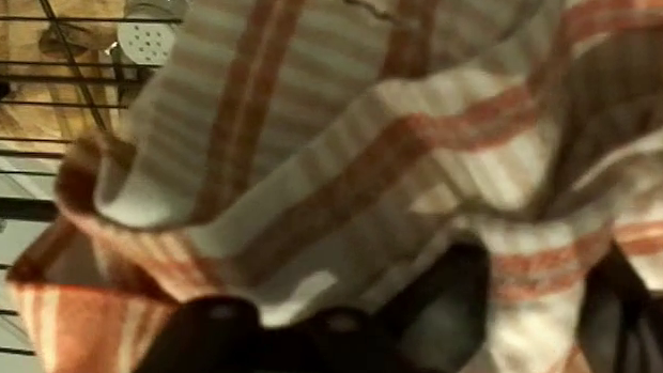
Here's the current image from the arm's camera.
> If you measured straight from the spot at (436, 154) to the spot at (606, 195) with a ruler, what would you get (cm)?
3.1 cm.
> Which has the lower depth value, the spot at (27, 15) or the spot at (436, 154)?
The spot at (436, 154).
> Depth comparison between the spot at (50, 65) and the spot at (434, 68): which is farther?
The spot at (50, 65).
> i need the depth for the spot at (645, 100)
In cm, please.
13.9 cm.
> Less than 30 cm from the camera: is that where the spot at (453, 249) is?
Yes.
